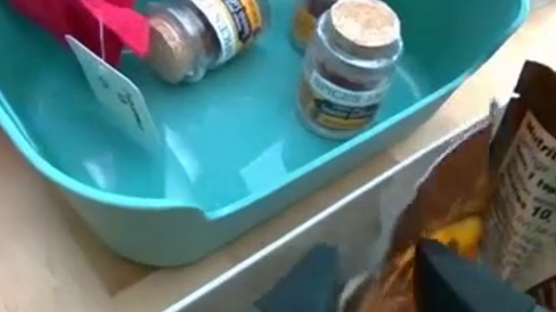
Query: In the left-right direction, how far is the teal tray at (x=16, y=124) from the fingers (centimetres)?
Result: Left: 9.8 cm.
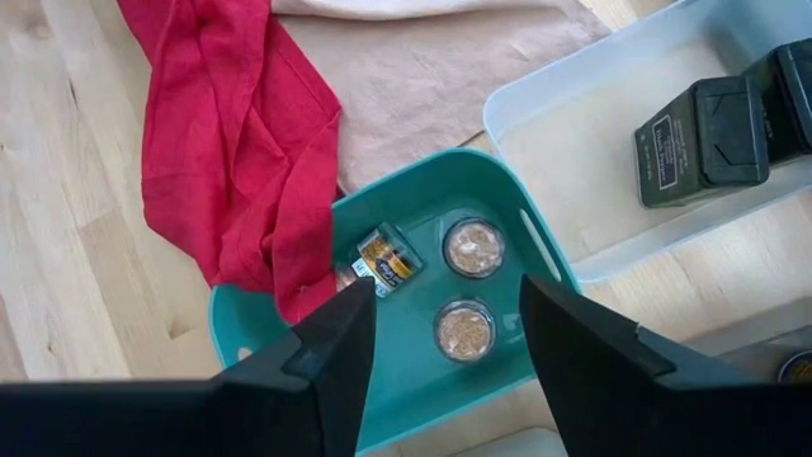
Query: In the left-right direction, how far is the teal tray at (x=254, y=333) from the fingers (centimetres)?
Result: Left: 11.3 cm.
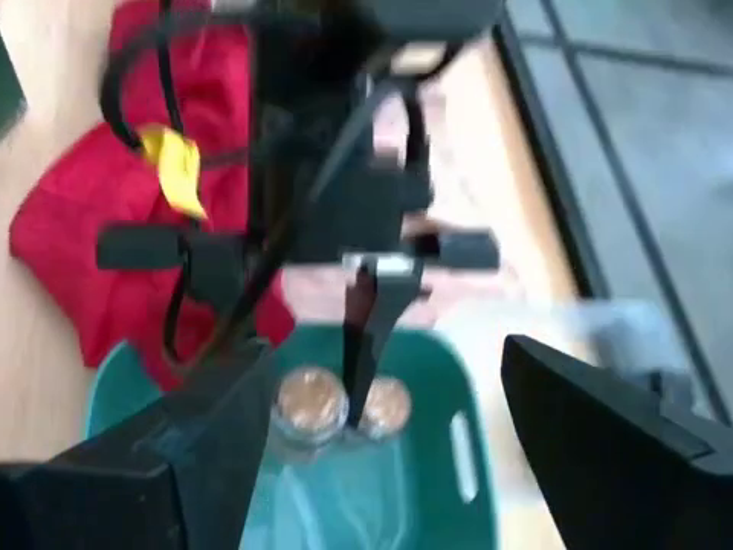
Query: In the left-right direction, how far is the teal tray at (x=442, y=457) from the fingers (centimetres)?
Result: Right: 5.3 cm.
